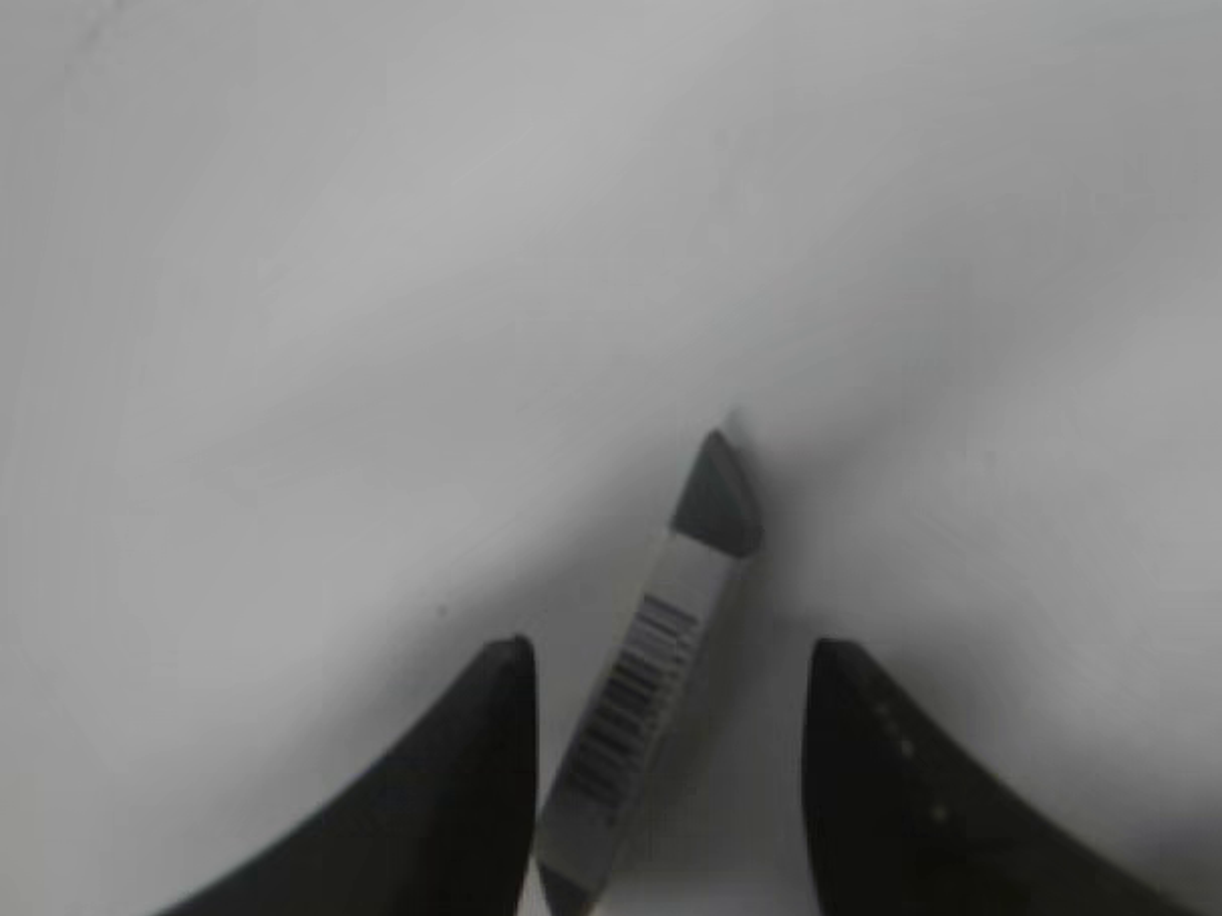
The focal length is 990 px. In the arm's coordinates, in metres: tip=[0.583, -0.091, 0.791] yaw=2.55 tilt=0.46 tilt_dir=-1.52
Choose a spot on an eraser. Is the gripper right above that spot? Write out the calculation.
Eraser: pixel (649, 695)
Spot straight below the gripper: (669, 737)
Offset right in the picture ≈ -0.003 m
Offset up in the picture ≈ 0.004 m
Picture right, in the arm's axes = (cos(yaw), sin(yaw)) = (cos(2.55), sin(2.55)) = (-0.830, 0.558)
Picture up, in the arm's axes = (-sin(yaw), cos(yaw)) = (-0.558, -0.830)
Move = offset right × picture right + offset up × picture up = -0.003 × (-0.830, 0.558) + 0.004 × (-0.558, -0.830) = (0.000, -0.005) m
Goal = tip + move = (0.583, -0.091) + (0.000, -0.005) = (0.583, -0.096) m
Distance to move = √(0.000² + (-0.005)²) = 0.005 m
Lined up (within 0.02 m)? 0.005 < 0.02, so yes
